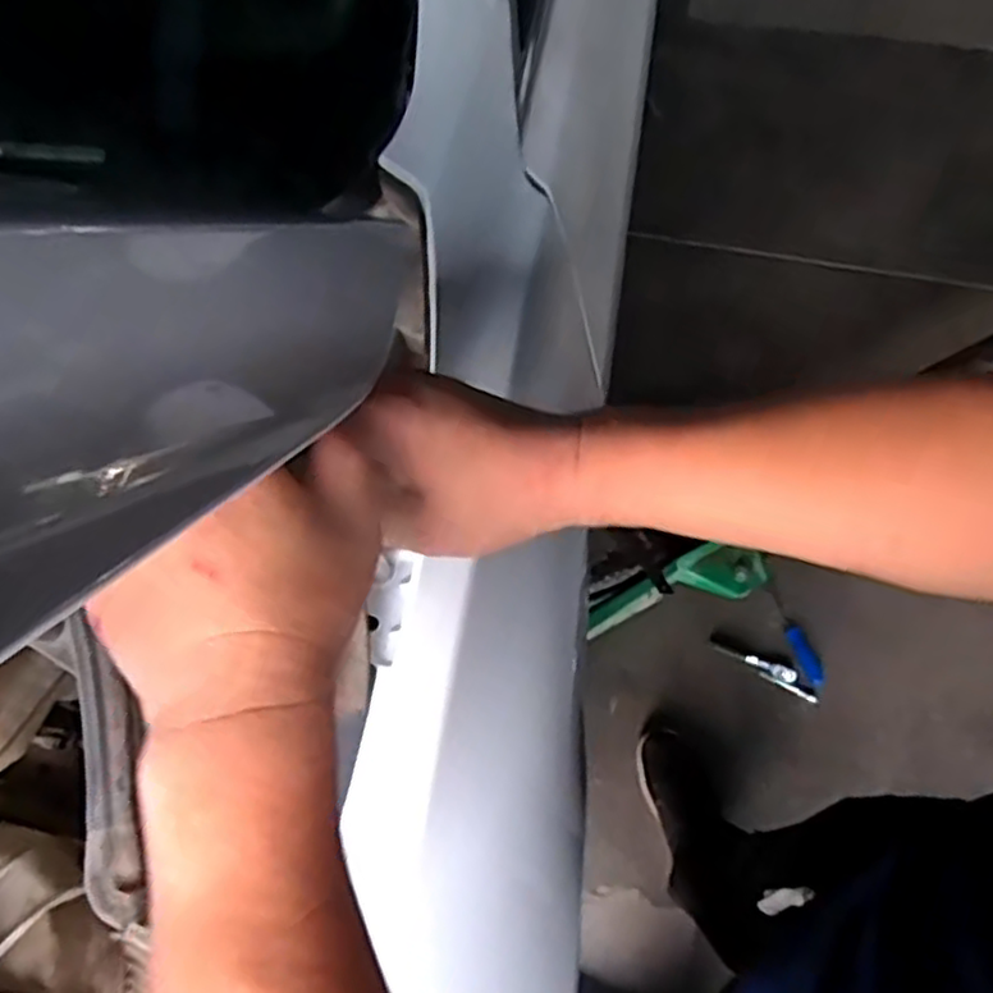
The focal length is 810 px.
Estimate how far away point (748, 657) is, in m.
1.422
